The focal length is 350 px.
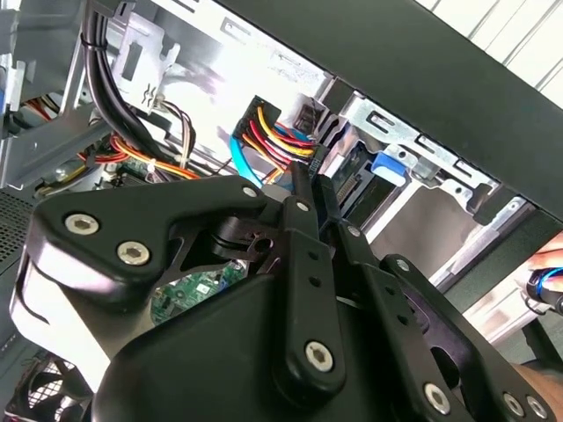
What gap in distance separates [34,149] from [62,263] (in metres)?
0.174

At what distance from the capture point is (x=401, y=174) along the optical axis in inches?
6.55

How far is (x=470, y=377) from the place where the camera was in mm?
88

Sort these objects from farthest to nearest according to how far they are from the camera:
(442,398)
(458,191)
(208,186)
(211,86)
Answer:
(211,86)
(458,191)
(208,186)
(442,398)

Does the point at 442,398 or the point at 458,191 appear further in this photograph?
the point at 458,191

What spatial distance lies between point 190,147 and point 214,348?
22.9cm

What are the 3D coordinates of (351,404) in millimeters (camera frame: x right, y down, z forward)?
(13, 37, 66)

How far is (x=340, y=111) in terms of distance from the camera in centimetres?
14.7

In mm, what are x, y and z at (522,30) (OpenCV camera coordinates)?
(195, -145, 279)

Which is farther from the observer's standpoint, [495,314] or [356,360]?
[495,314]

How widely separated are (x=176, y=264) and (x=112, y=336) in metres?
0.034

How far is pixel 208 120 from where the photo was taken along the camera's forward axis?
0.324 m

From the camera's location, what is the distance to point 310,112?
28.4 cm

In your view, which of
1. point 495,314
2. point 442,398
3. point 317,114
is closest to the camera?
point 442,398

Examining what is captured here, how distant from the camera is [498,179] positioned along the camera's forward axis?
0.505 feet

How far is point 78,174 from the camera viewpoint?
328 millimetres

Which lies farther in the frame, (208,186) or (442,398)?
(208,186)

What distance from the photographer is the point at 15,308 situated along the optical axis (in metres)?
0.079

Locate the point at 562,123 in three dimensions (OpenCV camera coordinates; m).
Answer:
(0.114, -0.035, 0.140)

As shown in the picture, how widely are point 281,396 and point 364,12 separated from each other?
12.6 cm

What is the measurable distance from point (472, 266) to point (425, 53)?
0.361ft

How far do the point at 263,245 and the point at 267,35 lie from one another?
80 mm

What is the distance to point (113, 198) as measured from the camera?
0.081m
